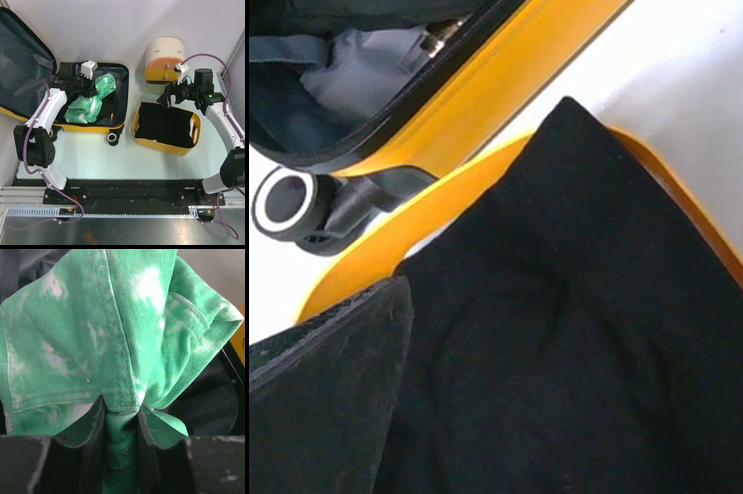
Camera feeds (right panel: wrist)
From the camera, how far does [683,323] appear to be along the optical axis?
0.236m

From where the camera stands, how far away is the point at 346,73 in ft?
1.496

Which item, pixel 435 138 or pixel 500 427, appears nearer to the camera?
pixel 500 427

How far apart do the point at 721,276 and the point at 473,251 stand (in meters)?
0.108

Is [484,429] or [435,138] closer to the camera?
[484,429]

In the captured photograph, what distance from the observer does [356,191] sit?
41.2 cm

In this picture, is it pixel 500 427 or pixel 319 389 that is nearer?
pixel 319 389

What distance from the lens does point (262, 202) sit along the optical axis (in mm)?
431

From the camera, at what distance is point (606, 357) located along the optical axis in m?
0.252

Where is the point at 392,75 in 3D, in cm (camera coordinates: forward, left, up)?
(44.7, 7.2, 12.2)

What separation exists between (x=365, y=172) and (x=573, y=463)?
0.195m

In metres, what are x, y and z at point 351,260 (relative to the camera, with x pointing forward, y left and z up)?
(0.315, 0.069, -0.006)

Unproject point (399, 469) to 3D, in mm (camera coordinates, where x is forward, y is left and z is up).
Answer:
(294, 43, -100)

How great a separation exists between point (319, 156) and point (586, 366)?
17.7 centimetres

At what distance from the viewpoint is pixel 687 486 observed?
0.793ft

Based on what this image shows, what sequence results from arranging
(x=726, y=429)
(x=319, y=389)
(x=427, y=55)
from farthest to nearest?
(x=427, y=55) → (x=726, y=429) → (x=319, y=389)

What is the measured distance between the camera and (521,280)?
27.3 centimetres

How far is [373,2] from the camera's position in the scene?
1.334ft

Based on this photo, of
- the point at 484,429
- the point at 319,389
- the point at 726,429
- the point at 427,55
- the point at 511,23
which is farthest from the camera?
the point at 427,55

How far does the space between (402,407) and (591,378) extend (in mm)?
91

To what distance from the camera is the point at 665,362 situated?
24.0cm

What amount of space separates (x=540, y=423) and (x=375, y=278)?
119 millimetres
